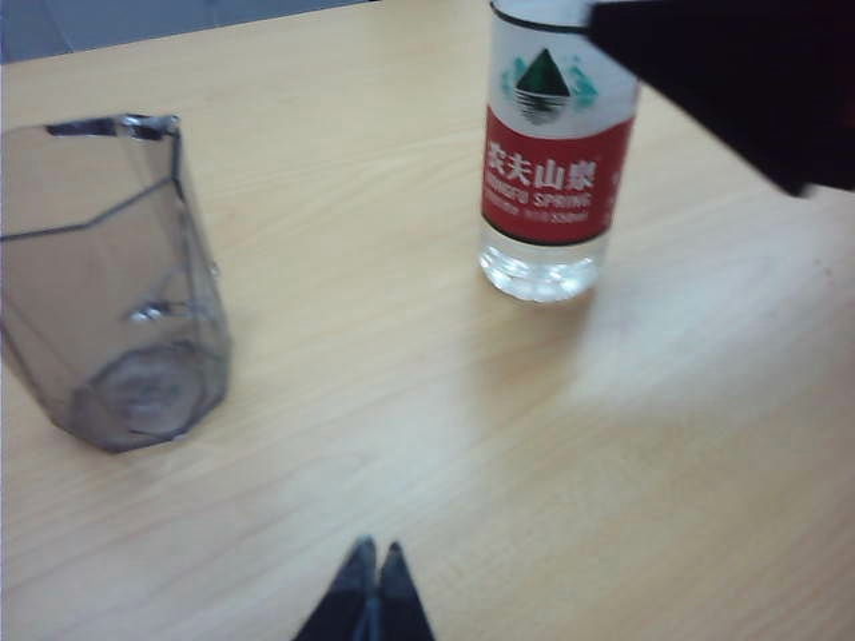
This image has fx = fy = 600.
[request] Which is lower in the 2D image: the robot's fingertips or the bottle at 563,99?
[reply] the robot's fingertips
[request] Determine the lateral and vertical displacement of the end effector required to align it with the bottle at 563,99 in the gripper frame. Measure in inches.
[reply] 2.1 inches to the right / 1.6 inches up
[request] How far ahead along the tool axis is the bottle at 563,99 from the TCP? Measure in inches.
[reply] 6.9 inches
